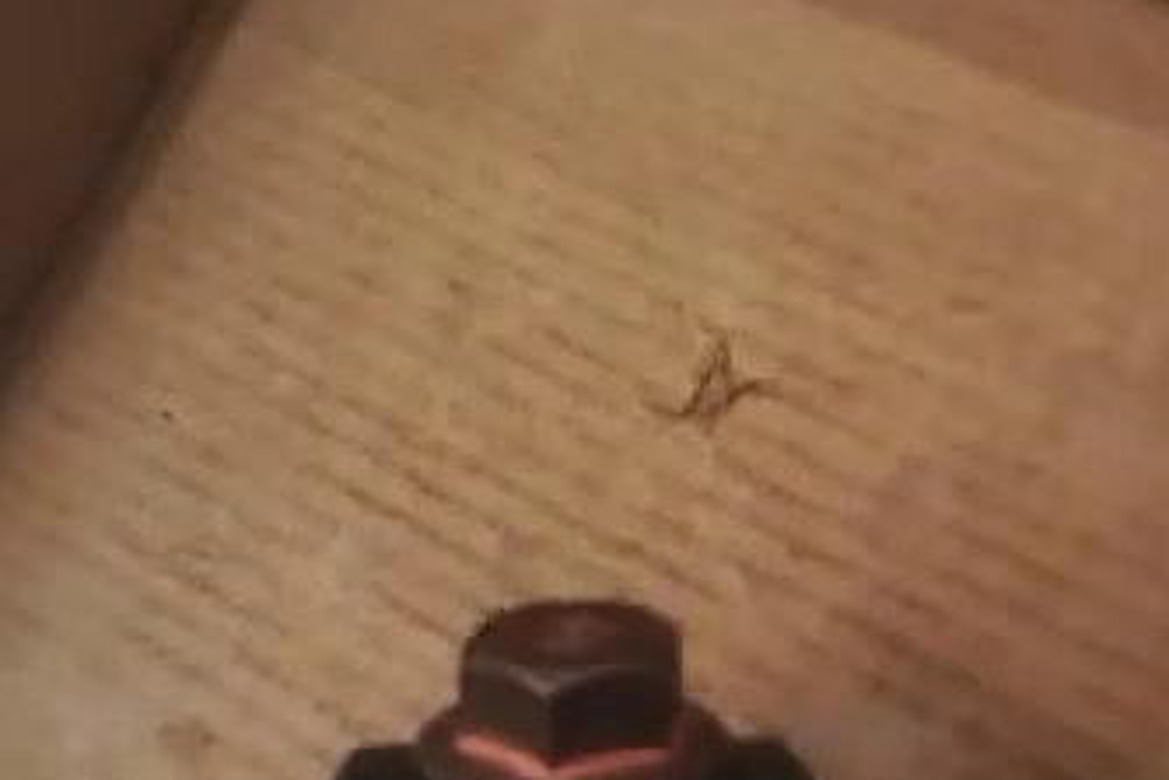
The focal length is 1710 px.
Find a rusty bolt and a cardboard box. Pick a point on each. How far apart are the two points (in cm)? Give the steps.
Rusty bolt: pixel (572, 680), depth ≈ 10.1 cm
Cardboard box: pixel (1125, 75), depth ≈ 18.0 cm
Difference across the image ≈ 7.7 cm
Depth difference = 18.0 - 10.1 = 7.9 cm
Distance = sqrt(difference across the image^2 + depth difference^2) = sqrt(7.7^2 + 7.9^2) = 11.0 cm
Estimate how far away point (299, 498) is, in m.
0.194
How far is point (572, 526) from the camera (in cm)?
18.5
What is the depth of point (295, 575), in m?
0.191
